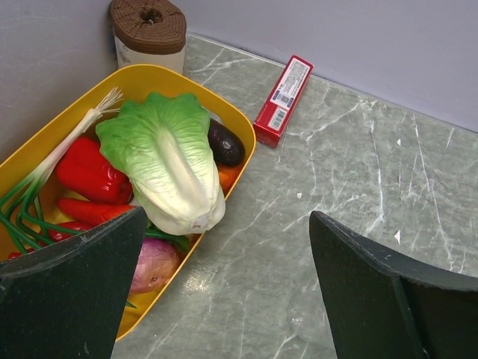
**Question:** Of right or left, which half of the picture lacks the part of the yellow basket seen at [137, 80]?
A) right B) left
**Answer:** A)

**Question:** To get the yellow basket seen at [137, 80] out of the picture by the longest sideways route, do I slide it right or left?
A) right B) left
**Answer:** A)

